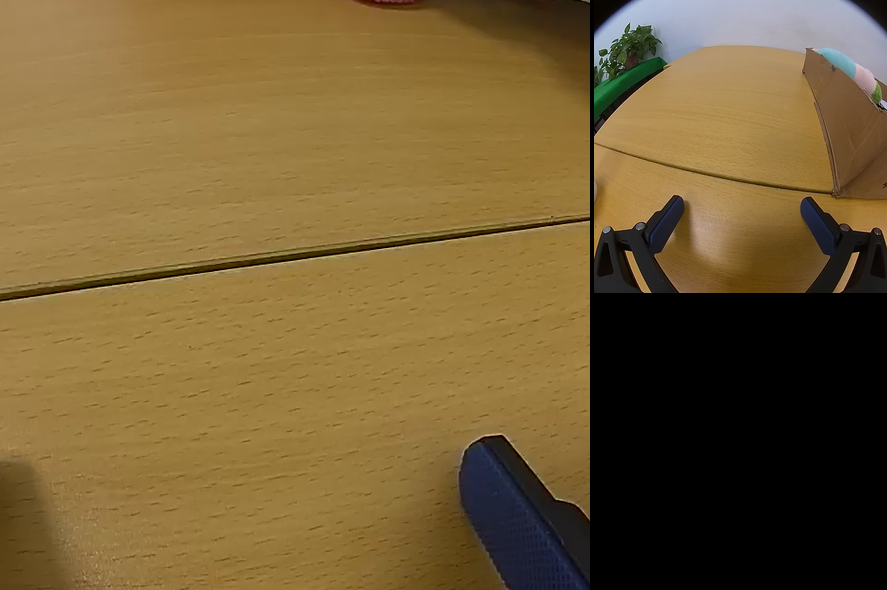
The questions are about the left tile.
Could you tell me how far apart the surface at (40, 94) and the surface at (205, 251) really are? (Unit: meters) No need to be exact. Return JSON.
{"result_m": 0.10}
depth check: the surface at (4, 585) vs the surface at (40, 94), which is farther
Return JSON.
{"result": "surface at (40, 94)"}
What's the depth of the surface at (204, 234) in this frame? (Unit: meters) No need to be exact. Return JSON.
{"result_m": 0.15}
Estimate the distance from the camera to the surface at (205, 251). (Unit: meters) No need to be exact. Return JSON.
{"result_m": 0.15}
How far from the camera would you say the surface at (347, 220) is? (Unit: meters) No need to be exact. Return JSON.
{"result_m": 0.16}
